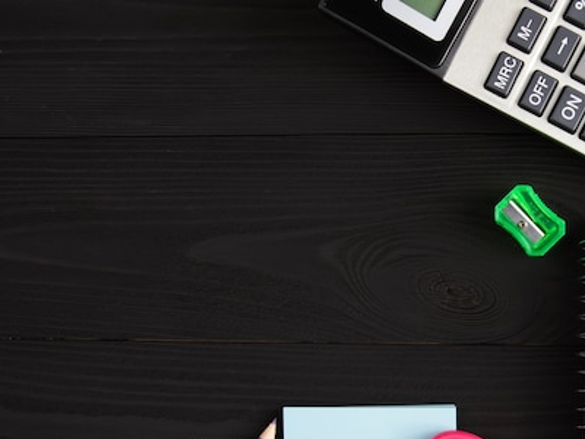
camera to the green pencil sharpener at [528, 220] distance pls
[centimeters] About 62.2 cm.
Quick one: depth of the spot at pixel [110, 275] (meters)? About 0.650 m.
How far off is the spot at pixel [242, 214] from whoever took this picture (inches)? About 25.4 in.
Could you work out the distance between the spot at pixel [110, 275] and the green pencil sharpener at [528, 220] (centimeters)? About 19.5 cm.
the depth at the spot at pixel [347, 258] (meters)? About 0.644 m.
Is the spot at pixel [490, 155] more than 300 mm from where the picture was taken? Yes.
